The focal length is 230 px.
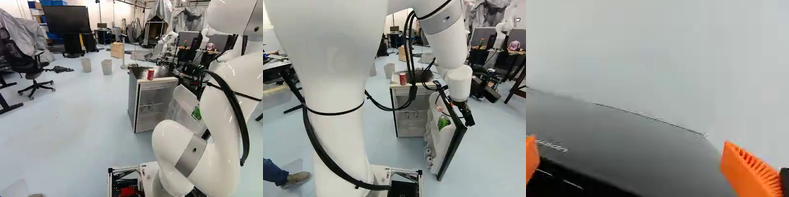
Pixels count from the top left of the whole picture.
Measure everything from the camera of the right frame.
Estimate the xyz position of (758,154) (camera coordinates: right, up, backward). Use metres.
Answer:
(0.364, -0.202, -0.884)

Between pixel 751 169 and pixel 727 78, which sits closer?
pixel 751 169

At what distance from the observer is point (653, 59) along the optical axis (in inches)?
36.93

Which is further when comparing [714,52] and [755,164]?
[714,52]

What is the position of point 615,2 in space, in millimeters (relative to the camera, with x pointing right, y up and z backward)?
(-179, 414, -968)

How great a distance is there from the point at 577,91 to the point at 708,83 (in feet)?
1.791

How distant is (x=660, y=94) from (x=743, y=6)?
0.463 m

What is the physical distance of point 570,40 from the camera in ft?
3.225

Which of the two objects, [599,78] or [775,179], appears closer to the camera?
[775,179]

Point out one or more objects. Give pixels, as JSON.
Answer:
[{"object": "dark door panel", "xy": [632, 154]}]

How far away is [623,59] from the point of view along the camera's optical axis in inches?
37.44

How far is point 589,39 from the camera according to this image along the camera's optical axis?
0.971 m

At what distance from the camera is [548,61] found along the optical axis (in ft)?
3.254

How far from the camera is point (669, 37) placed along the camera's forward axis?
937 millimetres

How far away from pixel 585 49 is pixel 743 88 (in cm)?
66.0

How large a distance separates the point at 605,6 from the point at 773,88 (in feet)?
2.441

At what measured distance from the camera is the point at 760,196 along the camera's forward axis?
13.8 cm

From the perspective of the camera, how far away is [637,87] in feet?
3.079
